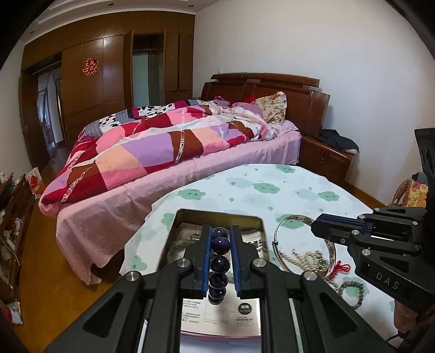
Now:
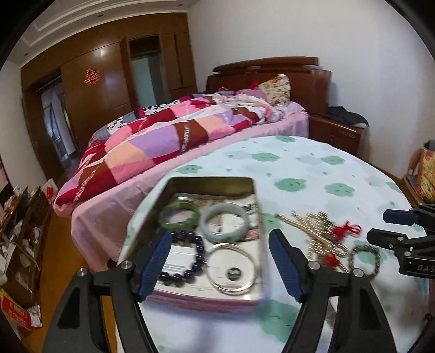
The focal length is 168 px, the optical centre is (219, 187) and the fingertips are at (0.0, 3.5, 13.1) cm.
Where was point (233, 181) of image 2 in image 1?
[242, 218]
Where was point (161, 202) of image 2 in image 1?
[170, 237]
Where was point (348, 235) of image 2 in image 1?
[338, 273]
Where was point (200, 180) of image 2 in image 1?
[209, 214]
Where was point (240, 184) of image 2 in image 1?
[248, 221]
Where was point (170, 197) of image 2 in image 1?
[176, 228]
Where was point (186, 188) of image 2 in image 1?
[192, 219]
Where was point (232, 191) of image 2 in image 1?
[239, 226]
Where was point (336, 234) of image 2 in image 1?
[329, 272]
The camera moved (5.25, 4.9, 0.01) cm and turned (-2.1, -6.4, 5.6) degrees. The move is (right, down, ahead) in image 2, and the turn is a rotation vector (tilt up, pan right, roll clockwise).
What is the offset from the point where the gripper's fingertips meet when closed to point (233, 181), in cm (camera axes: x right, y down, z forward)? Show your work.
Match in image 1: (242, 218)
Lens distortion: small
With the camera's turn undone = (242, 218) rotated by (2.1, 6.4, -5.6) degrees = (264, 209)
Parallax in x = 264 − 233 = 31 px
Pixels from centre = 264 − 219 = 45 px
Depth = (focal length × move right − pixels from centre × move ahead) / parallax = (168 × 5.25 − 45 × 0.01) / 31 = (882 − 0.45) / 31 = 881.55 / 31 = 28.4 cm
Right of the camera = (x − centre x) × depth / focal length = (233 − 219) × 28.4 / 168 = 2.4 cm
Down from the camera = (y − centre y) × depth / focal length = (181 − 187) × 28.4 / 168 = -1.0 cm
From the fingertips = (right, down, depth) − fingertips = (2.4, -1.0, 28.4) − (0.0, 3.5, 13.1) = (2.4, -4.5, 15.3) cm
If I closed now, would that point be between the fingertips? no
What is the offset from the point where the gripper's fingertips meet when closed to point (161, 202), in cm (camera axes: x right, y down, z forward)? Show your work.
Match in image 1: (170, 237)
Lens distortion: small
With the camera's turn undone = (170, 237) rotated by (2.1, 6.4, -5.6) degrees = (195, 233)
Parallax in x = 195 − 161 = 34 px
Pixels from centre = 195 − 219 = -24 px
Depth = (focal length × move right − pixels from centre × move ahead) / parallax = (168 × 5.25 − (-24) × 0.01) / 34 = (882 − (-0.24)) / 34 = 882.24 / 34 = 25.9 cm
Right of the camera ≈ -9.4 cm
Down from the camera ≈ 2.4 cm
From the fingertips = (right, down, depth) − fingertips = (-9.4, 2.4, 25.9) − (0.0, 3.5, 13.1) = (-9.4, -1.1, 12.8) cm
If I closed now, would that point be between the fingertips? no
